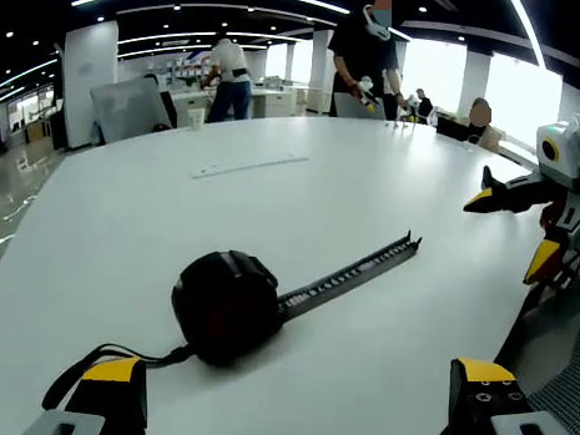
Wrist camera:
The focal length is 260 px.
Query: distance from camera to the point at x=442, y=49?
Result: Its depth is about 162.9in.
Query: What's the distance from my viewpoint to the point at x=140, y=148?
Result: I'd estimate 30.2in.
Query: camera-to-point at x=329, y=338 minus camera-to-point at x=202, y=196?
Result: I'd say -9.4in.
